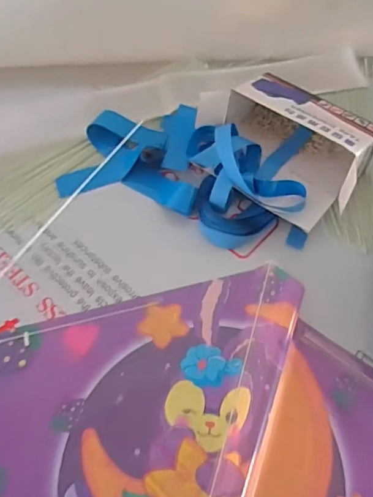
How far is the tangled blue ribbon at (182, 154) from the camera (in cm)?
73.5
